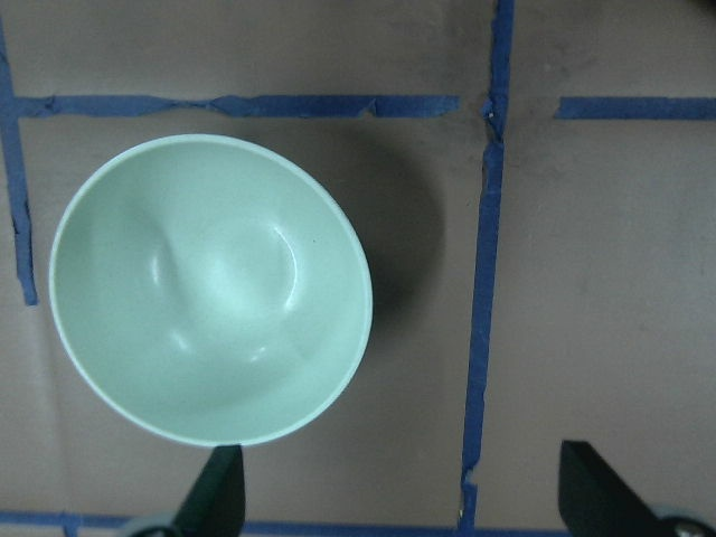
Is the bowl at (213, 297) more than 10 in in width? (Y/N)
N

